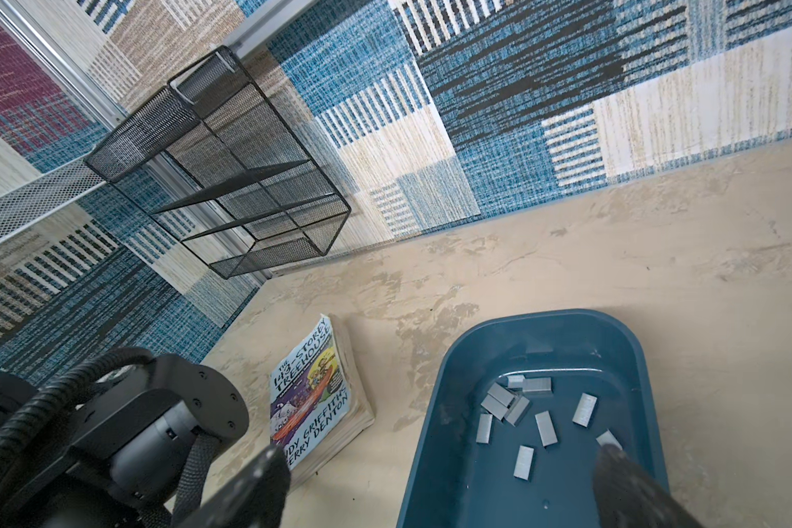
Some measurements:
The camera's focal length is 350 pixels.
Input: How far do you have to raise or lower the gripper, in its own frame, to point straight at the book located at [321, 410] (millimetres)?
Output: 235 mm down
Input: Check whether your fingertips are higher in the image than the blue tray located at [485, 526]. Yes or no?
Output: yes
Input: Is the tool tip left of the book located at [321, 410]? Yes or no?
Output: no
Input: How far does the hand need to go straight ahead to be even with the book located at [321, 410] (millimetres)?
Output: 236 mm
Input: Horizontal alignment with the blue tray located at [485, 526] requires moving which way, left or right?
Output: right
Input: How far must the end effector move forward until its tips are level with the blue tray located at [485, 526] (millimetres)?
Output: 95 mm
